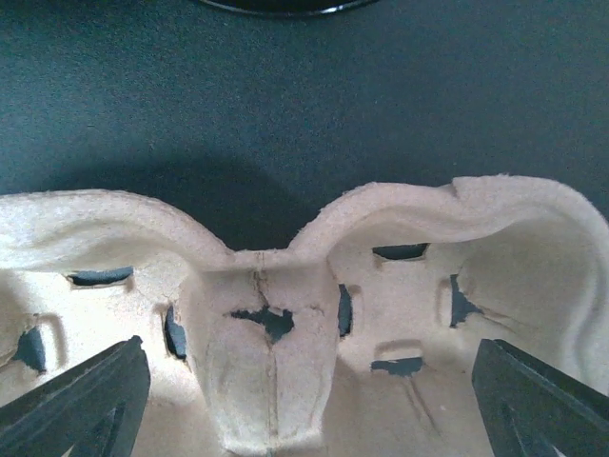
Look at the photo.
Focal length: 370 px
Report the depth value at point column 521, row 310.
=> 5.1 inches.
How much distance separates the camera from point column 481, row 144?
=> 5.6 inches.
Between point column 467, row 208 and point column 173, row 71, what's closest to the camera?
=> Point column 467, row 208.
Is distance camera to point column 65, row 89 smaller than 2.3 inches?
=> No.
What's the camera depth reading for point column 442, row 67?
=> 5.4 inches.
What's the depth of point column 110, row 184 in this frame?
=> 5.0 inches.
